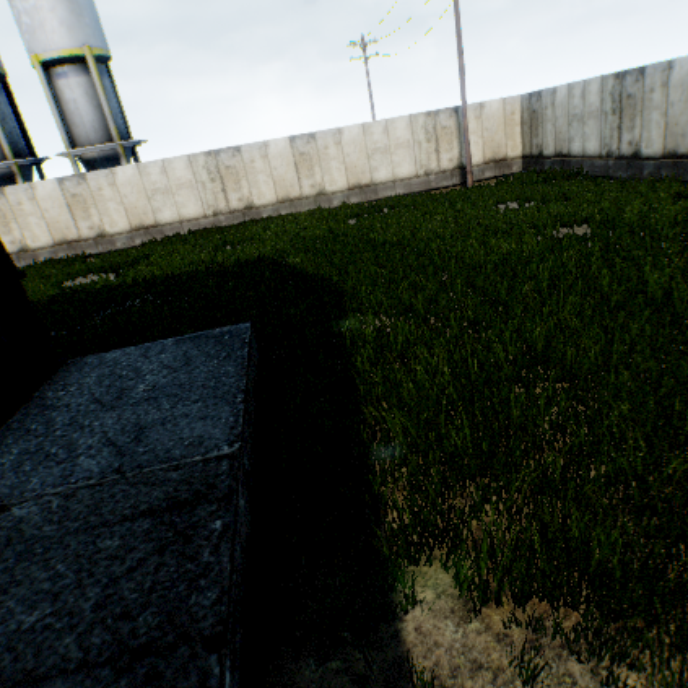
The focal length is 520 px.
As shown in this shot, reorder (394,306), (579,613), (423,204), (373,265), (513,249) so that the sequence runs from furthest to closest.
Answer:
1. (423,204)
2. (373,265)
3. (513,249)
4. (394,306)
5. (579,613)

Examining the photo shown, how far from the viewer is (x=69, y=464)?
212 inches

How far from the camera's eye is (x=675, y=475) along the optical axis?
402 cm

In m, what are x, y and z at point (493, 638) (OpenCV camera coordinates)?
(1.02, 2.01, 3.37)

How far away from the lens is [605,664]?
10.0ft

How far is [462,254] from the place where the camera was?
1265 centimetres

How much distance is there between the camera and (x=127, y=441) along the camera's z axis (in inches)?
221

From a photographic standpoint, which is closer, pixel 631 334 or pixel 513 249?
pixel 631 334

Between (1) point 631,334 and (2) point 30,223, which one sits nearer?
(1) point 631,334

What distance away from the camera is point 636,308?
743cm

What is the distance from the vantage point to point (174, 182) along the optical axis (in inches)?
1032

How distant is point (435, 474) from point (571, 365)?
2.69m

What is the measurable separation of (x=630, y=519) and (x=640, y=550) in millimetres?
381

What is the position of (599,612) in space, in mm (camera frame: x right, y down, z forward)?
(1645, 1727, 3168)

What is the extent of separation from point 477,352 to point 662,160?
1528cm

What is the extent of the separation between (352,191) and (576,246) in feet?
58.7

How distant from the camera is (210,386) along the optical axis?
665cm

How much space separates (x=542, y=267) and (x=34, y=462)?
8818 millimetres

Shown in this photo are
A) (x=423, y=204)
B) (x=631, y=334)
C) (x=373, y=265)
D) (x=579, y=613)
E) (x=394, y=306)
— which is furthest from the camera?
(x=423, y=204)

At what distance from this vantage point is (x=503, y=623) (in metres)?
3.40

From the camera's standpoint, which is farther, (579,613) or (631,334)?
(631,334)

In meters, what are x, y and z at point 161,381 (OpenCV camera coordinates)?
(-2.44, 0.53, 7.12)

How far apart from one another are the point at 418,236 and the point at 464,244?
3333mm
